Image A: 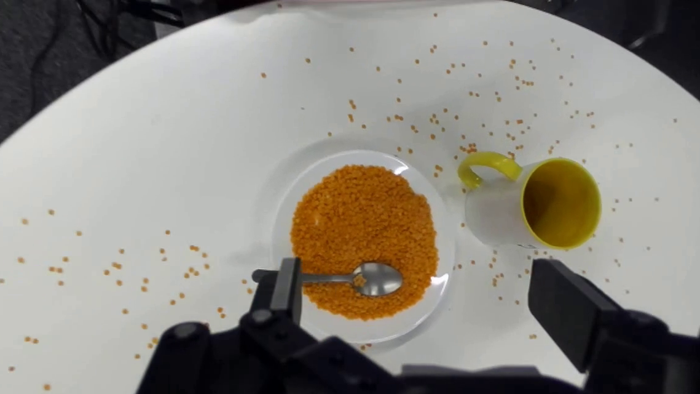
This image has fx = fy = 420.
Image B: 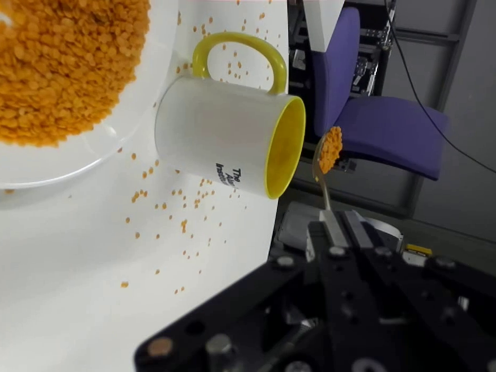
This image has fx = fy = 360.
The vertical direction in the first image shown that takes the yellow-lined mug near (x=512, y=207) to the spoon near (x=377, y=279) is down.
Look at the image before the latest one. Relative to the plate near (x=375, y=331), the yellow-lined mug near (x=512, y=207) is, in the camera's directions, 4.6 inches right, 4.7 inches up and 1.6 inches back.
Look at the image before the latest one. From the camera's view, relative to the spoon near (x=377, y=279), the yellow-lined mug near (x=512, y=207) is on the right.
